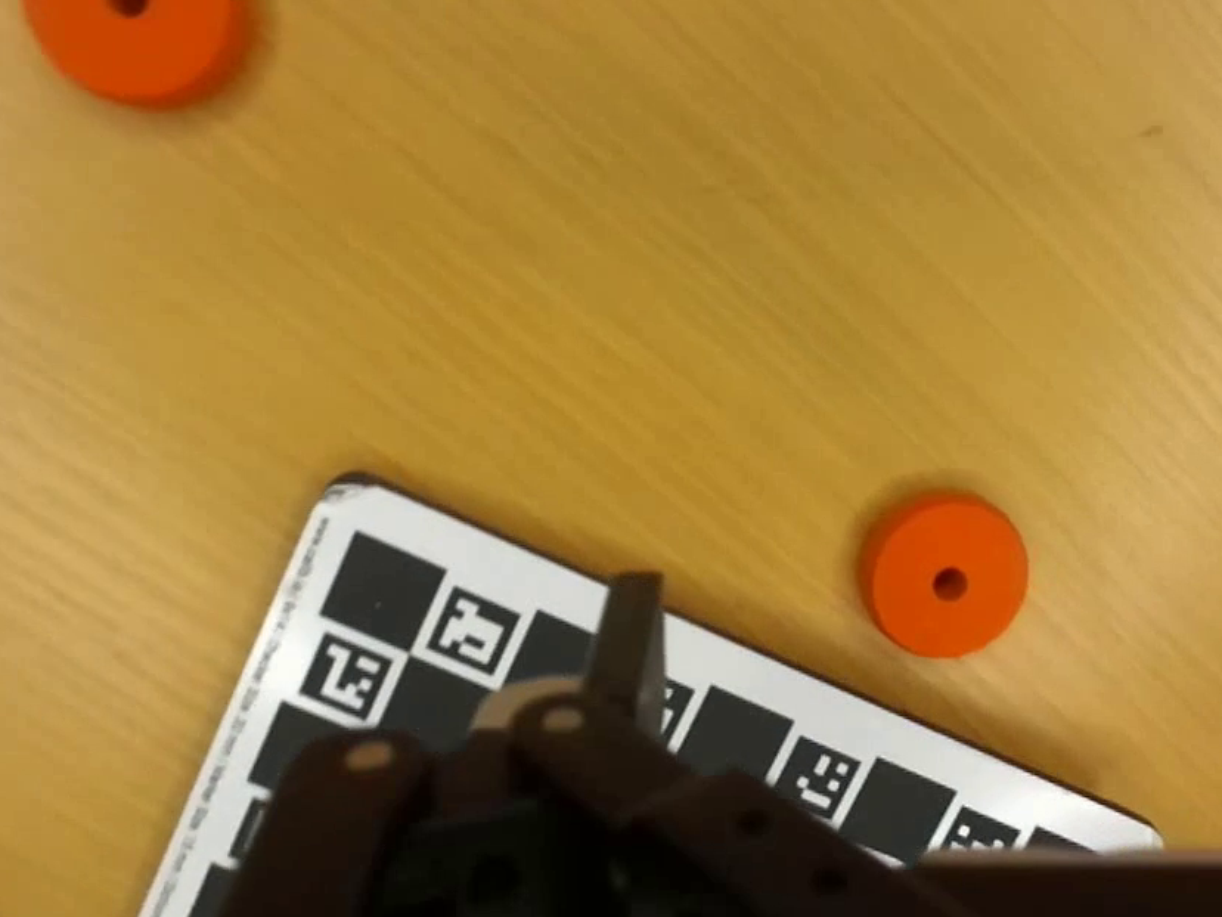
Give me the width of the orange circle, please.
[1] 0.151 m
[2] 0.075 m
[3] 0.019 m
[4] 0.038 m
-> 4
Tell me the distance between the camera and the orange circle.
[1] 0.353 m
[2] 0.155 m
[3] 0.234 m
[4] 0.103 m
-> 3
